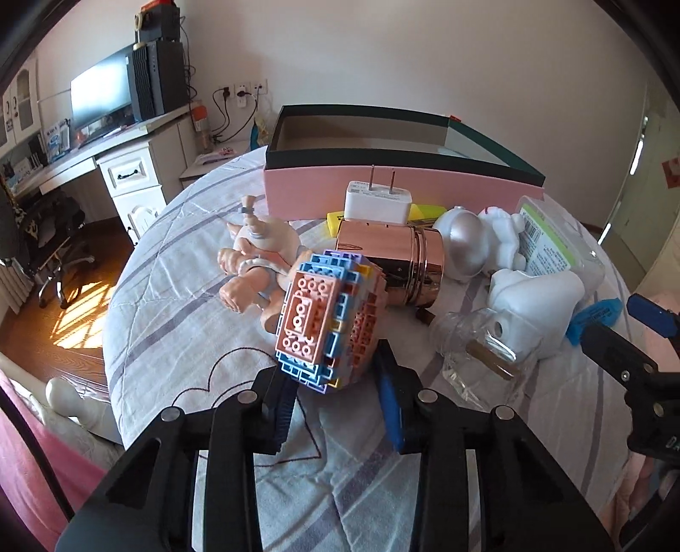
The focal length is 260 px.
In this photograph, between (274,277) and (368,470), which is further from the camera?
(274,277)

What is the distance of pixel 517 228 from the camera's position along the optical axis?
0.144 m

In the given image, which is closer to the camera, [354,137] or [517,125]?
[354,137]

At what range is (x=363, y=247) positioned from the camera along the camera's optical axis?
0.123 metres

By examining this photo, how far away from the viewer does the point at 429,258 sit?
0.399 feet

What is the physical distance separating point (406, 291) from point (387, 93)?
1.399 m

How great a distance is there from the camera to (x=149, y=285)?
14.8 cm

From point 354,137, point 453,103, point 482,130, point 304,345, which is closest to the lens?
point 304,345

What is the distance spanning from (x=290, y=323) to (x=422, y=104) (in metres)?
1.513

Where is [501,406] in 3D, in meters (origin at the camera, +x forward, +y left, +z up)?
(0.065, -0.054, -0.041)

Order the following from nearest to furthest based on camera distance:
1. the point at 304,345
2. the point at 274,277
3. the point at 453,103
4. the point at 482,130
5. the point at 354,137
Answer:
the point at 304,345
the point at 274,277
the point at 354,137
the point at 453,103
the point at 482,130

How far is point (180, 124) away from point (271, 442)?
1.284m

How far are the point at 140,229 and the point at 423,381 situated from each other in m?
1.270

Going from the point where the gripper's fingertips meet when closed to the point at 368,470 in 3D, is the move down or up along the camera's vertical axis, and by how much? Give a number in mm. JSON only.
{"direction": "down", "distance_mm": 42}

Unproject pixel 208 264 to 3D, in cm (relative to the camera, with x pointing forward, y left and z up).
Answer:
(16.4, 8.5, 1.1)

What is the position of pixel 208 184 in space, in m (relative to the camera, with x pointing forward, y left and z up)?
(0.250, 0.138, 0.105)

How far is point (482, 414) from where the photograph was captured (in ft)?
0.223

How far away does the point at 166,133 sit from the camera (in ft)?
2.547

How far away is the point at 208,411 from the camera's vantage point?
0.239ft

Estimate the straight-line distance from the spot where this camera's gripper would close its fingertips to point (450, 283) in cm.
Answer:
8.8

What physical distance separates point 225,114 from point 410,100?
3.208ft

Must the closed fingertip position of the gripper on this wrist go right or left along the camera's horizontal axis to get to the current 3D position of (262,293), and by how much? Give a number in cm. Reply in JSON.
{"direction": "left", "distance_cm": 3.2}

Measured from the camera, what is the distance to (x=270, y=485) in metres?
0.078

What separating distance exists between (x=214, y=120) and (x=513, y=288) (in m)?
1.475

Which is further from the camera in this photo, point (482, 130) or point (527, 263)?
point (482, 130)

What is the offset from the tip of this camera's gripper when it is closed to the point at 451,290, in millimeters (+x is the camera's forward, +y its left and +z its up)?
(26, -75, 28)

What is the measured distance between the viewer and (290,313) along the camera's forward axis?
86mm
